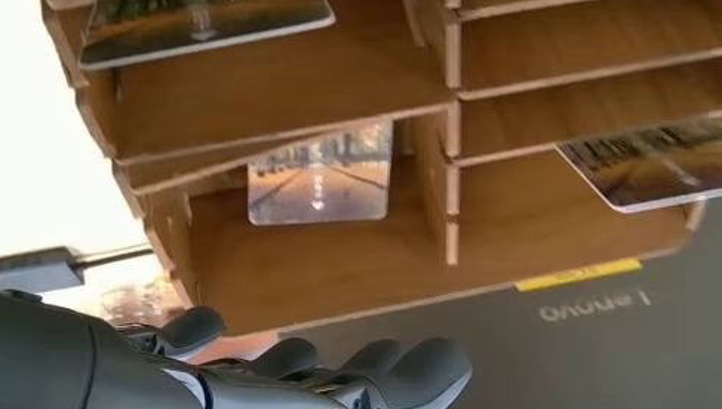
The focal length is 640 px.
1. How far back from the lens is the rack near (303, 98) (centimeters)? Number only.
20.1
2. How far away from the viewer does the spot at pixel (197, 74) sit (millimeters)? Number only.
206
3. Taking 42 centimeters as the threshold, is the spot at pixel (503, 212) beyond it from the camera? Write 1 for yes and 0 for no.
0
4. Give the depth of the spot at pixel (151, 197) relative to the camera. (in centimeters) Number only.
21.7
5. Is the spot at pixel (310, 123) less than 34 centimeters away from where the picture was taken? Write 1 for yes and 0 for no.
1
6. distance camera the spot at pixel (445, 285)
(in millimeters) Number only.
256
